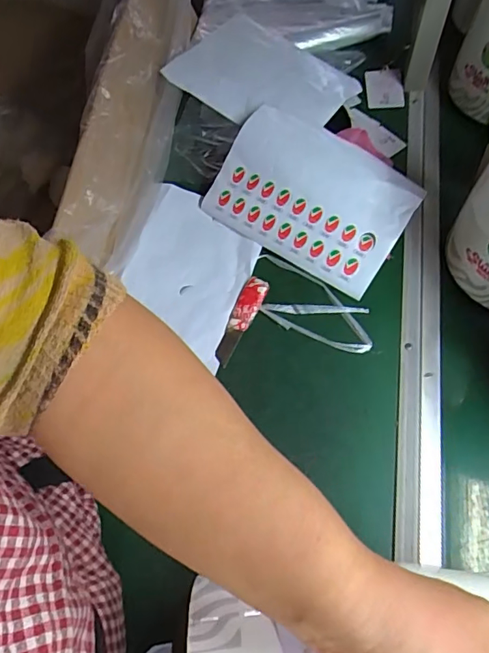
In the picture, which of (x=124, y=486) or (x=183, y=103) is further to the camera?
(x=183, y=103)

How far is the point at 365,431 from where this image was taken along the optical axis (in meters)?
0.489

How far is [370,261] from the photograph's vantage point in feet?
1.831

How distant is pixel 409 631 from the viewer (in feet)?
0.651

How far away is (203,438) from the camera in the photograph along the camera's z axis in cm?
23.1

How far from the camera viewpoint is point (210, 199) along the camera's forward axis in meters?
0.614

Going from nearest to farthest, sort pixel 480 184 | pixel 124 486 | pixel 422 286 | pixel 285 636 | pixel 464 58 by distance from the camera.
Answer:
pixel 124 486 → pixel 285 636 → pixel 480 184 → pixel 422 286 → pixel 464 58

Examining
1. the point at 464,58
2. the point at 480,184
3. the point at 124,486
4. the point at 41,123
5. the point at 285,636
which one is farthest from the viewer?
the point at 41,123

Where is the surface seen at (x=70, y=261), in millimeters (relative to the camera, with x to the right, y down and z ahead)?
(-88, -33, 248)

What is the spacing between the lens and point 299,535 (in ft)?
0.701

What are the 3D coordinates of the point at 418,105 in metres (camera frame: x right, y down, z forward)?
(0.247, -0.313, 0.701)

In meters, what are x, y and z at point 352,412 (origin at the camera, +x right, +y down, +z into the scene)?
(0.110, 0.088, 0.500)

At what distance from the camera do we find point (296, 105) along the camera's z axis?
63.8 cm

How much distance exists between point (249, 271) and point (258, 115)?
0.657 feet

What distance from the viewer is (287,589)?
0.212m

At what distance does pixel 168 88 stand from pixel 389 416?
512 mm

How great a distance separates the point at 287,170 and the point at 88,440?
1.468 ft

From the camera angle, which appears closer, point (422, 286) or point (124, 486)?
point (124, 486)

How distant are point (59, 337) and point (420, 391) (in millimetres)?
387

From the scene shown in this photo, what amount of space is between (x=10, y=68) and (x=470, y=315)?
90.4 cm

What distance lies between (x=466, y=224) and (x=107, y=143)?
1.345 feet

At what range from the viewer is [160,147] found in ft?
2.059
